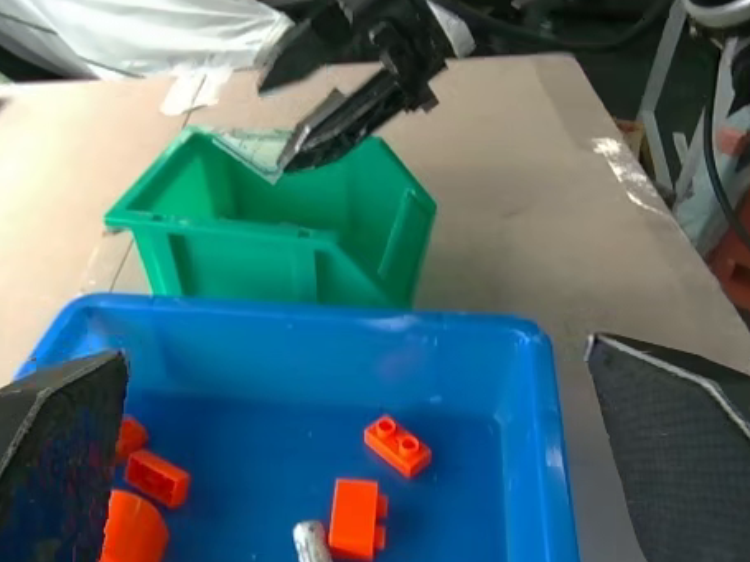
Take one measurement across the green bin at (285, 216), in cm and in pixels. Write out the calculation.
Physical size ≈ 18.8 cm
Opposite edges: (113, 207), (430, 225)
Size in the image = √((430 − 113)² + (225 − 207)²) = 318 px
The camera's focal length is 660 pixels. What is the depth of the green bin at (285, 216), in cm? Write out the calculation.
Distance = focal length × physical size / size in the image = 660 × 18.8 / 318 = 39.0 cm
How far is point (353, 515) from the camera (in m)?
0.268
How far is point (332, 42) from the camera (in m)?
0.321
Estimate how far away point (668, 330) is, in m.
0.359
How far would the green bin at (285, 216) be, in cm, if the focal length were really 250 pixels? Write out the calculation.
Distance = focal length × physical size / size in the image = 250 × 18.8 / 318 = 14.8 cm
